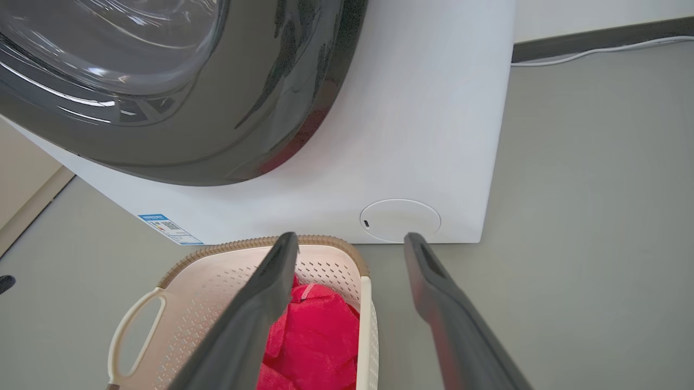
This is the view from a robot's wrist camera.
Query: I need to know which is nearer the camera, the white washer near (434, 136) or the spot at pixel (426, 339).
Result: The white washer near (434, 136)
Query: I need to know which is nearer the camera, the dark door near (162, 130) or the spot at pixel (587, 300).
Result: The dark door near (162, 130)
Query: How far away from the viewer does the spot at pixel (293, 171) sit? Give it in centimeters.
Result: 30.7 centimeters
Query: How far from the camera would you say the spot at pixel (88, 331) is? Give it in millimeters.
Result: 542 millimeters
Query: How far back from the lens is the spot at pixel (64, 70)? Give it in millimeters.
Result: 254 millimeters
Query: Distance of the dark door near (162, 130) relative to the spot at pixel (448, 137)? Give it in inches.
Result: 10.6 inches
